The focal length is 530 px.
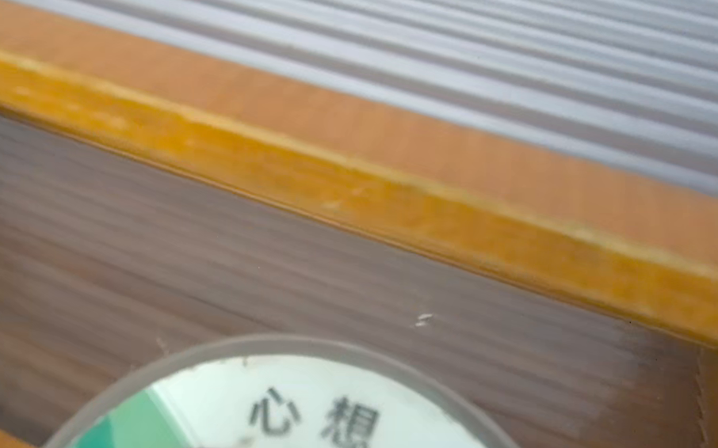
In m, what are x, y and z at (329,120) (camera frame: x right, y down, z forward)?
(-0.005, -0.014, 0.083)

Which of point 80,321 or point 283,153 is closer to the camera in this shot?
point 283,153

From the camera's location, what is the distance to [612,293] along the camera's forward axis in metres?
0.083

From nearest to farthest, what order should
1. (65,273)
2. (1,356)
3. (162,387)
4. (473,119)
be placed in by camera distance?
(162,387) → (473,119) → (1,356) → (65,273)

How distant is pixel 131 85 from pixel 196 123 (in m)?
0.012

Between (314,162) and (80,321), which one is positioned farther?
(80,321)

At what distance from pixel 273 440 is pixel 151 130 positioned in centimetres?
4.8

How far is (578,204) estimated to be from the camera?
82 mm

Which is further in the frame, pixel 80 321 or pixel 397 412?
pixel 80 321

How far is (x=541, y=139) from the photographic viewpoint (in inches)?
3.68

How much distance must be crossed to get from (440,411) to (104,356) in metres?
0.189

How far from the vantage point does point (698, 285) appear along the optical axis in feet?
0.262

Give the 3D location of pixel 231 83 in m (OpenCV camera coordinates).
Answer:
(-0.020, -0.020, 0.085)

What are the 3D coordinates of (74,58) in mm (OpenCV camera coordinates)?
(-45, -25, 82)

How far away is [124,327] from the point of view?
0.739 feet

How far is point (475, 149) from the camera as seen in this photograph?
3.36 inches

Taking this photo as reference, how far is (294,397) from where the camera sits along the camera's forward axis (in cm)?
7.2

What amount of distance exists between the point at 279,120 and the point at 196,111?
1.3 cm

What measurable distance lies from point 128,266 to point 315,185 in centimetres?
19.7

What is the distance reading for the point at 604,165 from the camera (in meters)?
0.089

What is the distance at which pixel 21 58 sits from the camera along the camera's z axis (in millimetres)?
80

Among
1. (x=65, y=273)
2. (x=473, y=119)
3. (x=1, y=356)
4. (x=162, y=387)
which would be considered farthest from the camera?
(x=65, y=273)

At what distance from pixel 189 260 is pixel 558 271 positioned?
20.7cm
